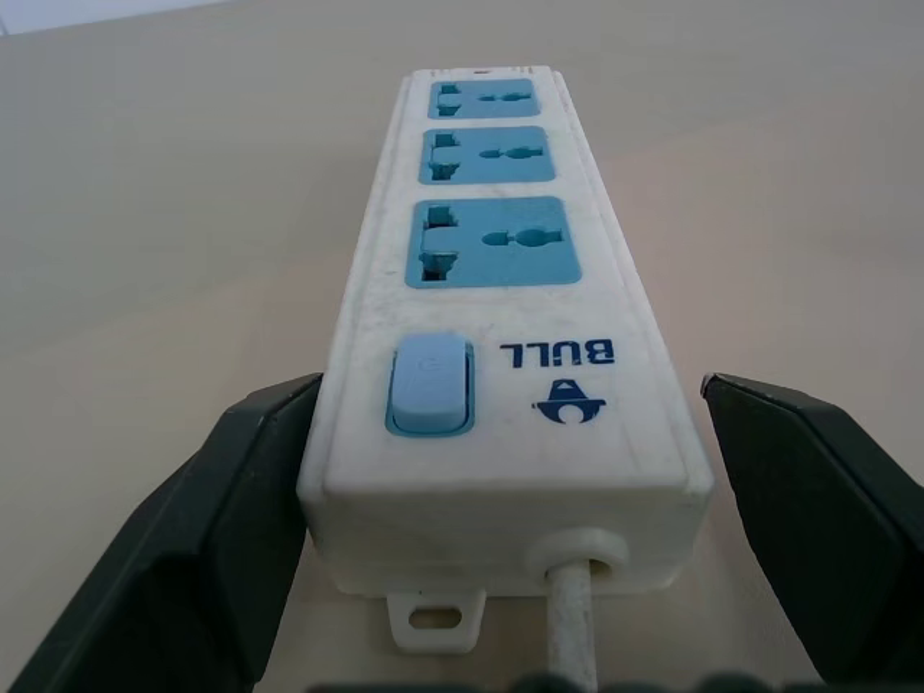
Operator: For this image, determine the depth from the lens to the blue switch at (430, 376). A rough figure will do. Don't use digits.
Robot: Eight centimetres
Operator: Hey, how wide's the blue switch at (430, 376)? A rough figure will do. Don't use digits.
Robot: One centimetre
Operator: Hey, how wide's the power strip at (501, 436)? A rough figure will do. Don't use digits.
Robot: Six centimetres
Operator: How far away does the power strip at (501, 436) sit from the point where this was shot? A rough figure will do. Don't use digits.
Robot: Eight centimetres
